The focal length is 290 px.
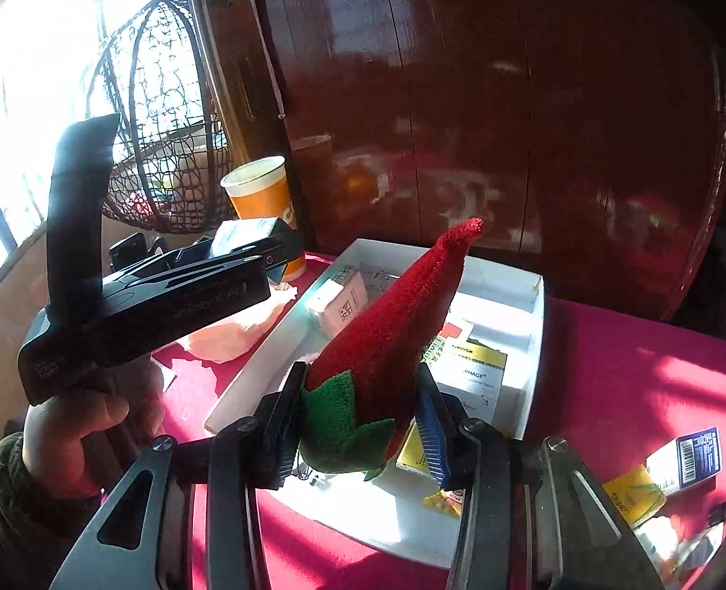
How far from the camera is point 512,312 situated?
310 millimetres

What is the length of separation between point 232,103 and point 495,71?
0.350 meters

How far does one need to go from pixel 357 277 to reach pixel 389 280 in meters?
0.068

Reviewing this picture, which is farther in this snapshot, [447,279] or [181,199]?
[181,199]

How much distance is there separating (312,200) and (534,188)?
291 mm

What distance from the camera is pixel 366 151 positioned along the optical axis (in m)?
0.311

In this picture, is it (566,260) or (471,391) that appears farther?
(566,260)

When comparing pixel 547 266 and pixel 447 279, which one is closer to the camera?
pixel 447 279

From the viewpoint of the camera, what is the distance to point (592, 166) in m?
0.199

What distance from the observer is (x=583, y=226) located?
24.3 cm

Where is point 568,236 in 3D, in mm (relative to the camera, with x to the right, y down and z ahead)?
(228, -66, 260)

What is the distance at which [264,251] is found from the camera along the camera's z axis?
0.152 m

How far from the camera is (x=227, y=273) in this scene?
0.356ft

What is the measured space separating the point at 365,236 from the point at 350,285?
10.9cm

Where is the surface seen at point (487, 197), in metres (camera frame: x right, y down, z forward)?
(0.135, -0.106, 0.284)

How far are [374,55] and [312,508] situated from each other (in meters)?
0.429

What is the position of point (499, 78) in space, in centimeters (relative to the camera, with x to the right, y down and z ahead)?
(12.7, -20.0, 19.2)

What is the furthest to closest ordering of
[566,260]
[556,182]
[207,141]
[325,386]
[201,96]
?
[207,141], [201,96], [566,260], [556,182], [325,386]

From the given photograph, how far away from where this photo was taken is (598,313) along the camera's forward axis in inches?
11.00

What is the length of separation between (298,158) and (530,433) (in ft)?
1.363

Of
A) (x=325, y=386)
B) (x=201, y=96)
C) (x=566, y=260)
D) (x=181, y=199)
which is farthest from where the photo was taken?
(x=181, y=199)

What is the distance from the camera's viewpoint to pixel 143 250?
0.340 metres

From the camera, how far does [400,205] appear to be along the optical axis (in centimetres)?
34.3
